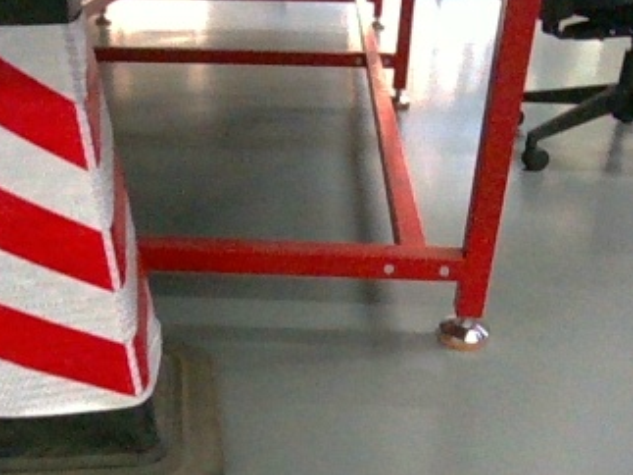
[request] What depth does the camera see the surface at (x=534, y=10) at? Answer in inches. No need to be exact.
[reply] 40 in
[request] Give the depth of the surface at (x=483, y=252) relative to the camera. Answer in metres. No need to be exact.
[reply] 1.16 m
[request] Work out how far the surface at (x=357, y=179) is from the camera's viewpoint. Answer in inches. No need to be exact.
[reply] 74 in
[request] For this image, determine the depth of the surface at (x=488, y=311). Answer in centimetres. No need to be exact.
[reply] 133 cm
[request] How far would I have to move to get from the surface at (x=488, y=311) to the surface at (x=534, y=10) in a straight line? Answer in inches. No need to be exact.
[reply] 20 in
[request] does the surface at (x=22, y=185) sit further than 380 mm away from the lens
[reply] yes
